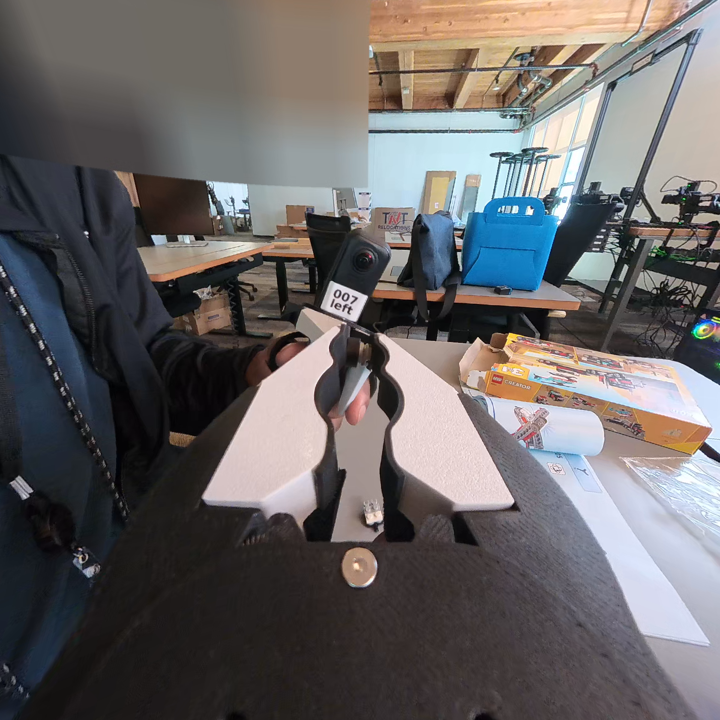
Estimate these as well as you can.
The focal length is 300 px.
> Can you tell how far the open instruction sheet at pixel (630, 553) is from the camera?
I'd estimate 27.9 cm.
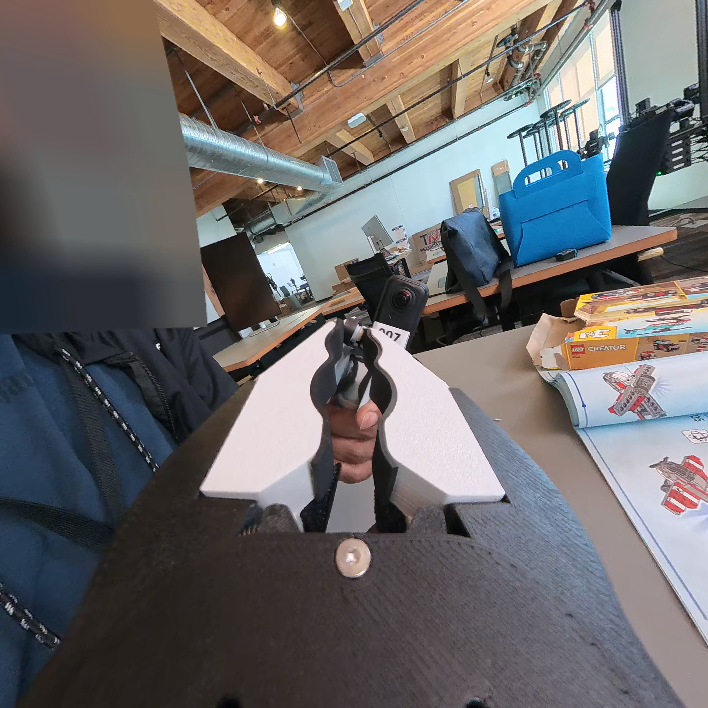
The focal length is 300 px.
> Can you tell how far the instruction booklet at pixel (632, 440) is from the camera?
I'd estimate 28.7 cm.
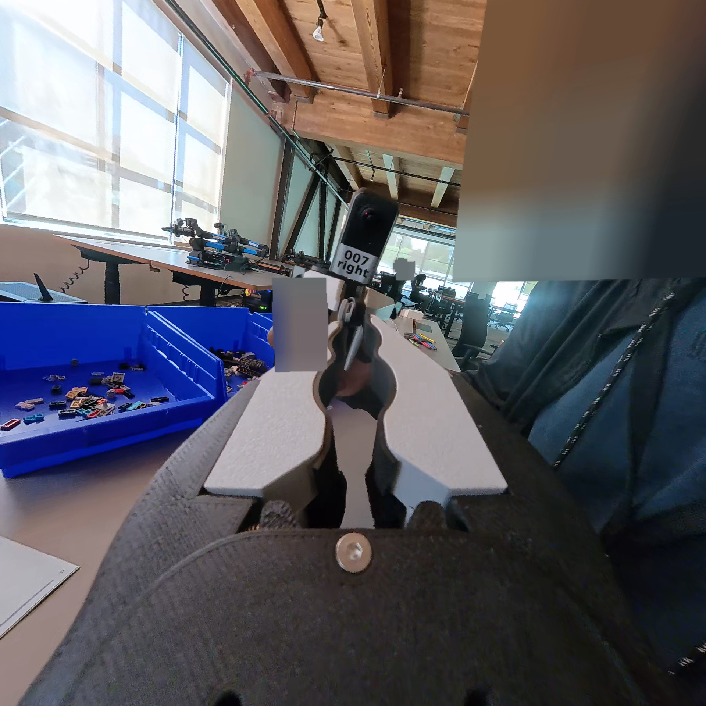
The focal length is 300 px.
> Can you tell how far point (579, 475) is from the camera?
I'd estimate 22.4 cm.
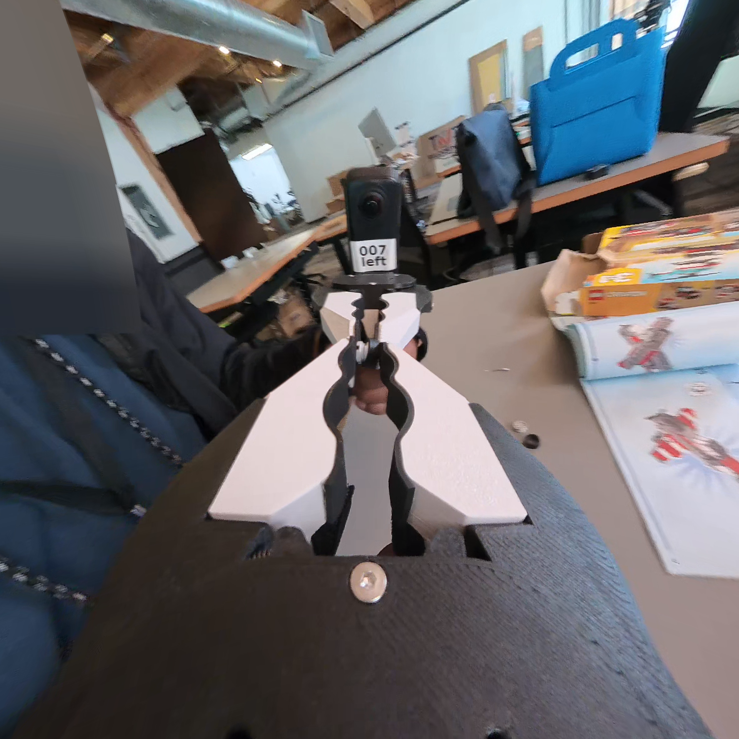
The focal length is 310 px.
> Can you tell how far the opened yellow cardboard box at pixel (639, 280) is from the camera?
I'd estimate 37.0 cm.
